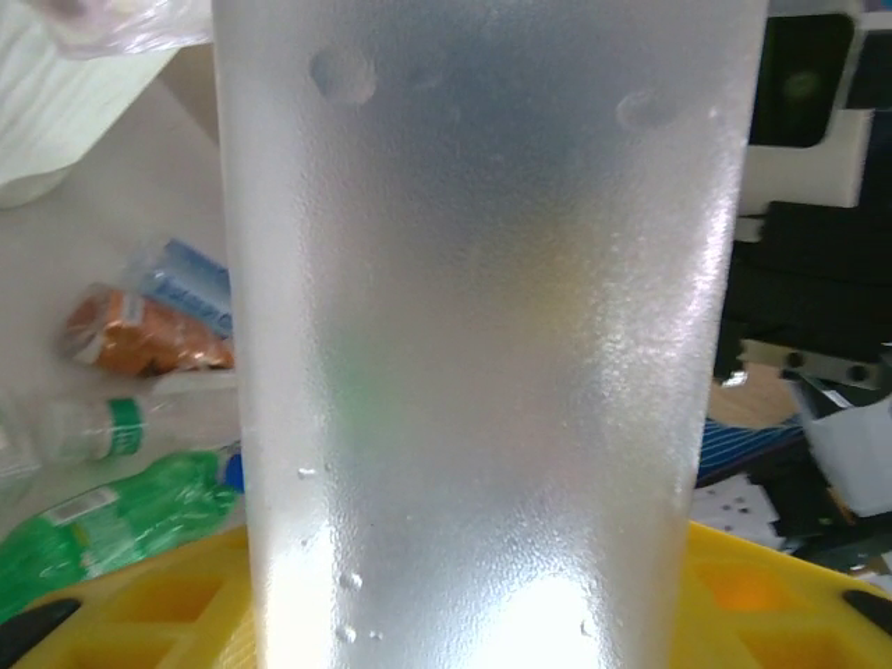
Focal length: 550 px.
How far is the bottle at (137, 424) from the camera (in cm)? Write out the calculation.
Actual span ≈ 3.4 cm
Edges: (136, 396), (139, 448)
Span in pixels = √((139 − 136)² + (448 − 396)²) = 52 px
Distance from the camera = focal length × actual span / span in pixels = 550 × 3.4 / 52 = 36.0 cm
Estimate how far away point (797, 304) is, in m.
0.197
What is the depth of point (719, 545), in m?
0.075
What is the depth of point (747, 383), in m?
0.664
